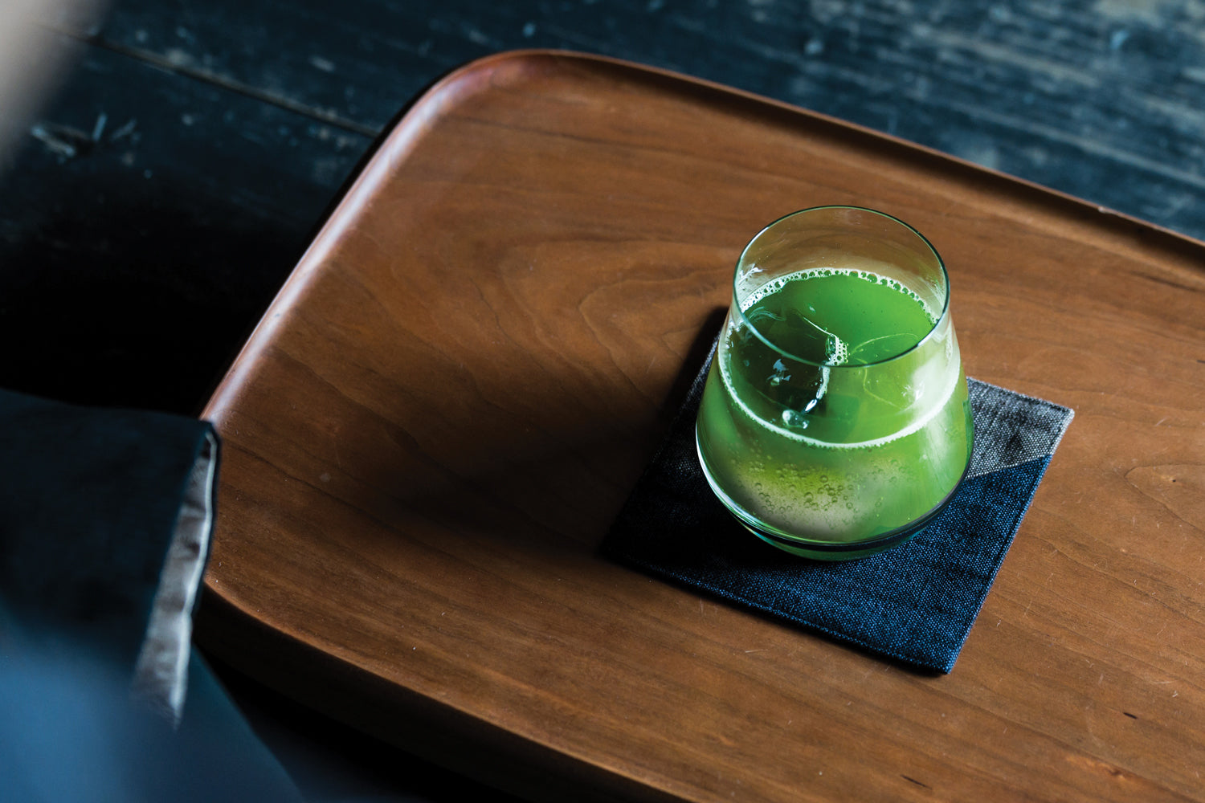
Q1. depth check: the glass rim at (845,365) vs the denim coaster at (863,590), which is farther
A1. The denim coaster.

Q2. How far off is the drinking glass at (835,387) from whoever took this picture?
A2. 45.8 cm.

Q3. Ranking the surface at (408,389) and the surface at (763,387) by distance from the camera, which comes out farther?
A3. The surface at (408,389).

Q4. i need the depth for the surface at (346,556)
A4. 54.2 cm.

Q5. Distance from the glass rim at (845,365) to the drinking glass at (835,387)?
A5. 1.1 cm.

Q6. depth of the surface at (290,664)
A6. 52.8 cm.

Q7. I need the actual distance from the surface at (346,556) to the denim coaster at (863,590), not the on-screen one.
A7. 17.1 cm.

